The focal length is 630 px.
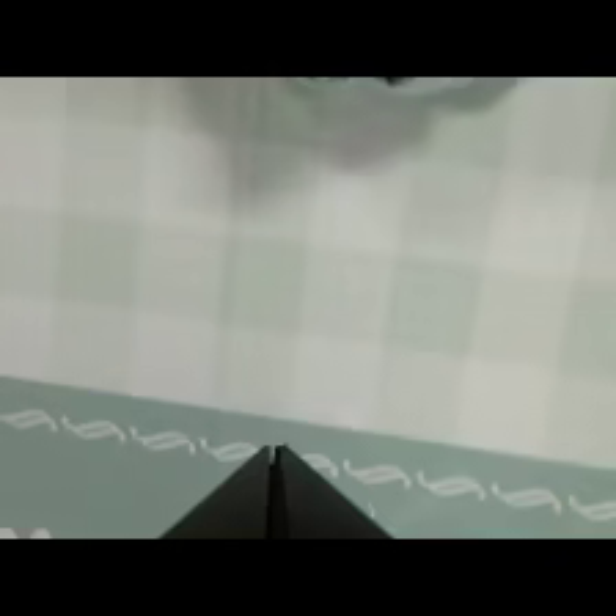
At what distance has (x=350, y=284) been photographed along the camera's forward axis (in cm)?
30.4

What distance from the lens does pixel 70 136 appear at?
12.06 inches

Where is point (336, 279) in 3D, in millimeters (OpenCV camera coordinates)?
(34, -31, 304)

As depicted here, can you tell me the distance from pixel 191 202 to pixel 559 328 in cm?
18.5

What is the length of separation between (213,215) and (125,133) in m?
0.06

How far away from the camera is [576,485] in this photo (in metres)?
0.30

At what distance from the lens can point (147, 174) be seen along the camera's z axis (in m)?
0.31

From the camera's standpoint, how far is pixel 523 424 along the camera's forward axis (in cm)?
30.4

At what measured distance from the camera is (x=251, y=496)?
153 mm

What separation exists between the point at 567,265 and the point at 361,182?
0.10 m

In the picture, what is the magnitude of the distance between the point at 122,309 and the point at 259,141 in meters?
0.11

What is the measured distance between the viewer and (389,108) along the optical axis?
0.955 feet

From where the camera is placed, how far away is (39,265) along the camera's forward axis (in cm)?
31.7

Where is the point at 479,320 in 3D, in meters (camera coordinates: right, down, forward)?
(0.101, -0.010, 0.301)

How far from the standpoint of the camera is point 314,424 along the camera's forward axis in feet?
1.03

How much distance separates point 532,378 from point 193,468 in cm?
17.2

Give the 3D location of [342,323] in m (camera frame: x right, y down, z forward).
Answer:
(0.037, -0.009, 0.307)

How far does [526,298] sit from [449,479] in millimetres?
95
